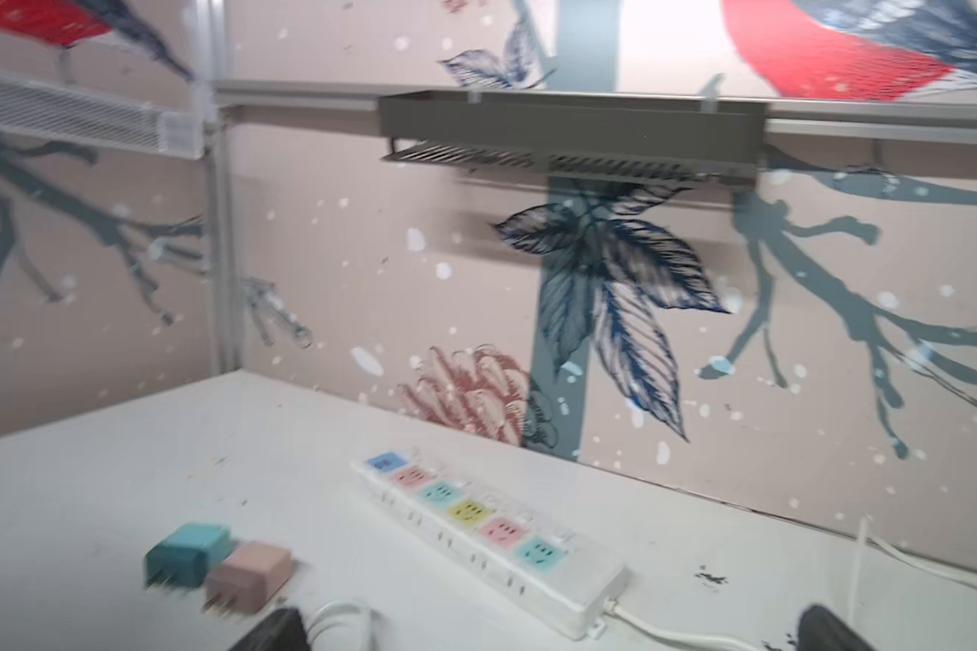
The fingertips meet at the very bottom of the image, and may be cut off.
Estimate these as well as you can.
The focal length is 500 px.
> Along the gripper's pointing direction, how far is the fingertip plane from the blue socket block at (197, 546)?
22.4 cm
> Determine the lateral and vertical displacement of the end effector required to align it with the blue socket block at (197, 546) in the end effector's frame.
Left: 27.5 cm, down: 22.0 cm
